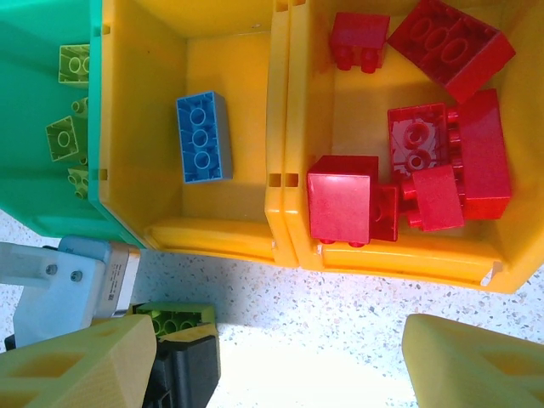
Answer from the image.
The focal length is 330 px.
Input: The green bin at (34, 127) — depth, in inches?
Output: 10.9 in
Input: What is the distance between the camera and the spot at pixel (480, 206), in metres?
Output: 0.167 m
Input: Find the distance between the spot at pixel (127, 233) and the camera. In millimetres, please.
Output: 239 mm
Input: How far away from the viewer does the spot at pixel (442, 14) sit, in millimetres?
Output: 184 mm
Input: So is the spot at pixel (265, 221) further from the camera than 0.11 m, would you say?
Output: yes
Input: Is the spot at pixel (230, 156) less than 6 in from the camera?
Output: no
